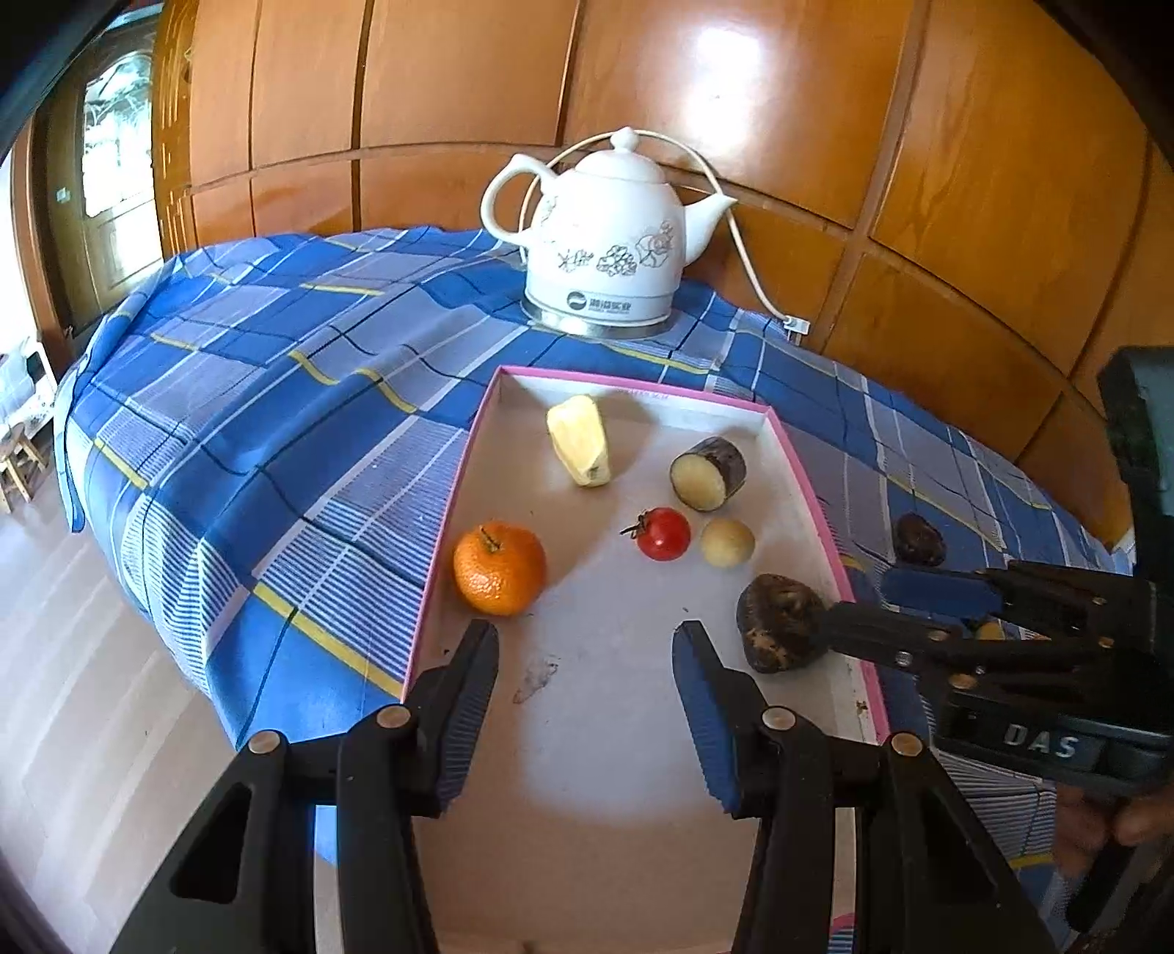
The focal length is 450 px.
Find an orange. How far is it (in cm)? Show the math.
Position in the image: (500, 566)
Opposite edges: (452, 568), (547, 568)
Size in pixels = 547 − 452 = 95 px
Physical size ≈ 3.8 cm
Distance from the camera = focal length × physical size / size in pixels = 450 × 3.8 / 95 = 18.0 cm
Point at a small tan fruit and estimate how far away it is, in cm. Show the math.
Position in the image: (726, 544)
Opposite edges: (727, 519), (727, 568)
Size in pixels = 568 − 519 = 49 px
Physical size ≈ 2.4 cm
Distance from the camera = focal length × physical size / size in pixels = 450 × 2.4 / 49 = 22.0 cm
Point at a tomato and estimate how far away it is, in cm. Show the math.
Position in the image: (662, 535)
Opposite edges: (640, 514), (684, 553)
Size in pixels = √((684 − 640)² + (553 − 514)²) = 59 px
Physical size ≈ 2.9 cm
Distance from the camera = focal length × physical size / size in pixels = 450 × 2.9 / 59 = 22.1 cm
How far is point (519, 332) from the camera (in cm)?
37.1
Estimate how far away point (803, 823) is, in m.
0.049
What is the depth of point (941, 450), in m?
0.385
